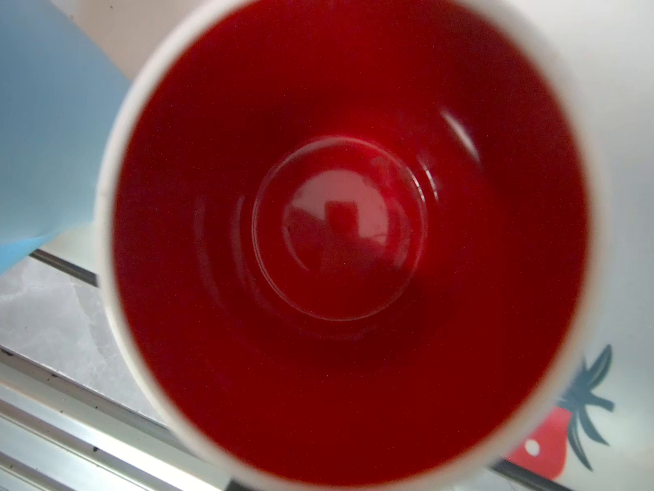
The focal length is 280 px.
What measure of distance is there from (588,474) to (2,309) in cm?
29.5

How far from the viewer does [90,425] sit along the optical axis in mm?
152

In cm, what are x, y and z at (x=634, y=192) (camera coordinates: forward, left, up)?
(11.8, -12.5, 2.0)

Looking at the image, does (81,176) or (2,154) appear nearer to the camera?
(2,154)

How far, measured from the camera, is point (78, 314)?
14.2 cm

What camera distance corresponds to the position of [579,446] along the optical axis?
127 millimetres

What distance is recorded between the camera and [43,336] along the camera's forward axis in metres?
0.14

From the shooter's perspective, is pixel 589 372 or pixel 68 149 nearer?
pixel 68 149

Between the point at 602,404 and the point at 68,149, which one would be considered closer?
the point at 68,149

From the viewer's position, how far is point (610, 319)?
0.12 m

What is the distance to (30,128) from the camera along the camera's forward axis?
0.07m

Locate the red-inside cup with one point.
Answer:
(339,233)

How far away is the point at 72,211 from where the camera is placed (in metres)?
0.09

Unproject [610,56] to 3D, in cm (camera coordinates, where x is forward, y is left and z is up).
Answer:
(11.3, -11.3, 7.1)

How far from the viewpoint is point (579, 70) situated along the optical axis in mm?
114

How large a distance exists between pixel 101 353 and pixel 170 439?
5.8 cm

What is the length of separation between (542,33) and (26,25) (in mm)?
171
